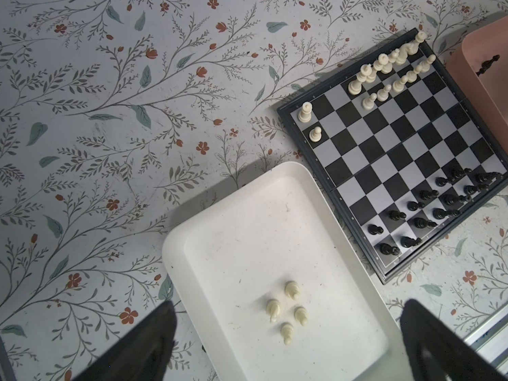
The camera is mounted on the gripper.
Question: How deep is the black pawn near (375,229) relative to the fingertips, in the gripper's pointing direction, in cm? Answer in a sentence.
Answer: To be level with the black pawn near (375,229), the gripper must still advance 16.0 centimeters.

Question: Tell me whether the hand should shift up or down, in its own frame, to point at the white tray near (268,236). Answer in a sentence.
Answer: To aim directly at the white tray near (268,236), the end effector must shift, in its own frame, down.

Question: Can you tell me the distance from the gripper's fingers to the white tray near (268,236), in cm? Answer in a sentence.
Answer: From the end effector fingertips to the white tray it is 20.3 centimeters.

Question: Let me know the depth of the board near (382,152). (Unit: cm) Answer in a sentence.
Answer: Seen from the camera, the board lies at a depth of 30.8 centimeters.

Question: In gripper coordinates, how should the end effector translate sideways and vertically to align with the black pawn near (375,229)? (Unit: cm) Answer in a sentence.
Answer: In the gripper's own frame, pointing the fingers straight at the black pawn near (375,229) calls for a shift of 10.7 centimeters right and 8.3 centimeters down.

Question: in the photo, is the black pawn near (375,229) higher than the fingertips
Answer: Yes.

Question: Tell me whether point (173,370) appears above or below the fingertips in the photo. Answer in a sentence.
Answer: In the photo, point (173,370) is below the fingertips.

